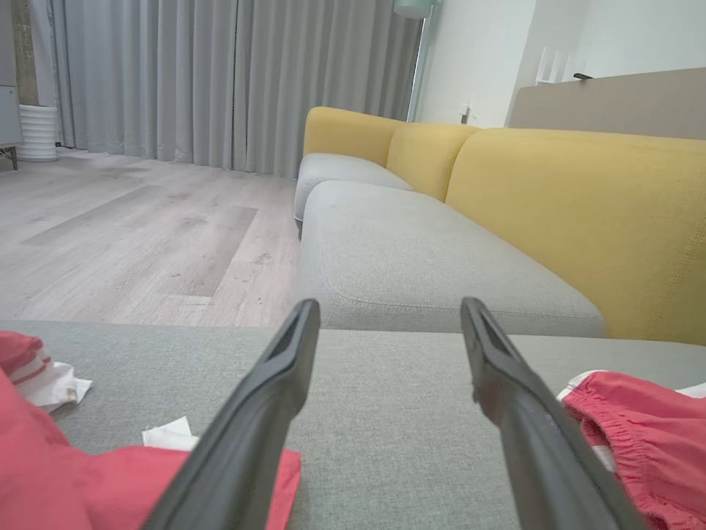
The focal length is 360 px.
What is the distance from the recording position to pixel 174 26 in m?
3.045

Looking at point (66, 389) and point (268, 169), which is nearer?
point (66, 389)

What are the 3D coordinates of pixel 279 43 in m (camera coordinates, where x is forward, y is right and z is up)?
(3.173, -0.616, 1.883)

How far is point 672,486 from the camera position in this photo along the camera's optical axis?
0.610 ft

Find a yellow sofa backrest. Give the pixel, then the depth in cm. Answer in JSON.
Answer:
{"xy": [622, 213], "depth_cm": 67.7}

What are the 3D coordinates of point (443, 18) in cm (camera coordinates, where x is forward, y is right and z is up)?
(276.2, 69.7, 190.6)

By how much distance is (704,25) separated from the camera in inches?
41.44

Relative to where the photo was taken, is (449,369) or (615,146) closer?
(449,369)

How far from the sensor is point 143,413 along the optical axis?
0.239 metres

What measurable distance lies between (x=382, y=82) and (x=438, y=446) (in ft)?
11.907

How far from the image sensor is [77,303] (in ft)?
3.393

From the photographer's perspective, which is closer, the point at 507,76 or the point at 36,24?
the point at 507,76

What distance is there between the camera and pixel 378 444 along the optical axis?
22.8 cm

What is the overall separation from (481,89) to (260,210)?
1.463 m

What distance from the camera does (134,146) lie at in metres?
3.297

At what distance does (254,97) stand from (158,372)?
3.457 meters

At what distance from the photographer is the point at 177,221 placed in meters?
1.827

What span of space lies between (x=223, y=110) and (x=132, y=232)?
2103 millimetres
